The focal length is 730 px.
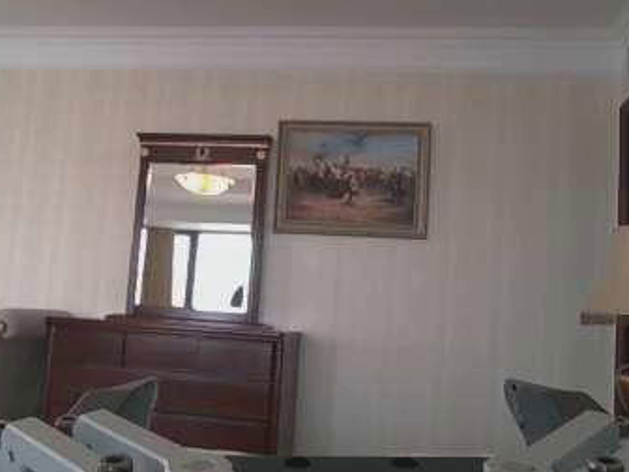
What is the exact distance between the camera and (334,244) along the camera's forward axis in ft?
12.06

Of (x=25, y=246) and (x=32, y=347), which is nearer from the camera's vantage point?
(x=32, y=347)

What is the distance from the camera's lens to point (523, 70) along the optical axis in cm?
364.8

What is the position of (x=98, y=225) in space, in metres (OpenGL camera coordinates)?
(-1.138, 0.055, -3.848)

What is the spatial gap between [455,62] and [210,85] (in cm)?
127.0

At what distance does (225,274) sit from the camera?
3.71 meters

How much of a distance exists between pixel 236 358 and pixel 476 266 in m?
1.24

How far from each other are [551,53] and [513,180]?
66.7cm

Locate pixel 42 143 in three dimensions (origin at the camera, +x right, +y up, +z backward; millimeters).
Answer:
(-1476, 504, -3941)

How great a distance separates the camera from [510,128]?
3626 millimetres

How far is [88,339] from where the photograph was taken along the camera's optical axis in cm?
333.3

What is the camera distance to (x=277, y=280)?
3695 millimetres

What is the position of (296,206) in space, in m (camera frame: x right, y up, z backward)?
(-0.090, 0.148, -3.717)

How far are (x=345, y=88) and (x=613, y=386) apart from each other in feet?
6.30

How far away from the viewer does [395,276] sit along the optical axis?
11.877 feet

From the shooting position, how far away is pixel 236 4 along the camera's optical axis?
11.616 ft

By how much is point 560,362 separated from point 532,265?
47.2cm

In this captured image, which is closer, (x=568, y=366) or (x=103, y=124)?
(x=568, y=366)

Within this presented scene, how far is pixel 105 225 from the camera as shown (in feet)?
12.61

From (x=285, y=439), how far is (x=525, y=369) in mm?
1164
